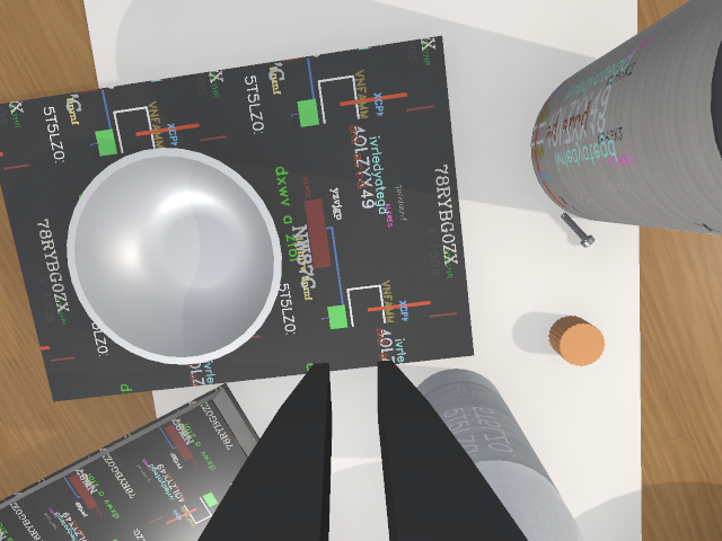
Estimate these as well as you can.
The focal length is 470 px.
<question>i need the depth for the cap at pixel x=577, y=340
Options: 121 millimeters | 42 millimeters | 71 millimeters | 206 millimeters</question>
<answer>206 millimeters</answer>
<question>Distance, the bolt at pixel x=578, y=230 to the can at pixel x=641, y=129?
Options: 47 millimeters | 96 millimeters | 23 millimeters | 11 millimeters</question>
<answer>96 millimeters</answer>
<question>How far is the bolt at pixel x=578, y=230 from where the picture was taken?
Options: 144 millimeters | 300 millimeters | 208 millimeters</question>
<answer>208 millimeters</answer>
